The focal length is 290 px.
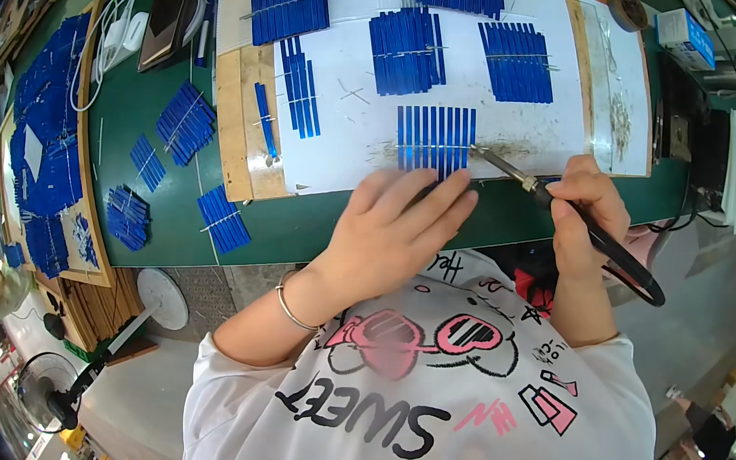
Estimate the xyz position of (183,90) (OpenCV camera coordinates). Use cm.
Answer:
(-21.4, -15.3, 25.2)

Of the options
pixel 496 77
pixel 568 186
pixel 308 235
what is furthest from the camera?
pixel 308 235

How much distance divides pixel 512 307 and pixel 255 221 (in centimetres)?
30.8

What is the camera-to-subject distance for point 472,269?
385 millimetres

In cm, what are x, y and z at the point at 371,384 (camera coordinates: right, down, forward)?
(0.1, 11.7, 19.8)

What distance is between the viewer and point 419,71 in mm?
213

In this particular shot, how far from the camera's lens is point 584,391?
172mm

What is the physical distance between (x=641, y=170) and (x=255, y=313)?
1.528ft

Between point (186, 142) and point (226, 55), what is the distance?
10.8cm

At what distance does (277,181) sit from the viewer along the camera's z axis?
0.257m

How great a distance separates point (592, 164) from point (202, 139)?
37.2 centimetres

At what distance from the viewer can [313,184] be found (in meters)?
0.254

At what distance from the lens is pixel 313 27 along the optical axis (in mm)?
199

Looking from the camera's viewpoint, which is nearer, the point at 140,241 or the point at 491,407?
the point at 491,407

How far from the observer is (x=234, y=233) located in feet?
0.988

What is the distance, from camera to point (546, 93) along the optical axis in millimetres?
212

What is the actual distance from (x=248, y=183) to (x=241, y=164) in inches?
0.76

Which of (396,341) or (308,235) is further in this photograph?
(308,235)

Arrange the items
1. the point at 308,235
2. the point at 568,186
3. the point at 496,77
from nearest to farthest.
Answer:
the point at 568,186 → the point at 496,77 → the point at 308,235

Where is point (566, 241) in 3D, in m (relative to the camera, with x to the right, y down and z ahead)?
(0.135, 0.009, 0.165)

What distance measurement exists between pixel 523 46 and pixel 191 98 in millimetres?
345

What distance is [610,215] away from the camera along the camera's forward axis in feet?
0.489
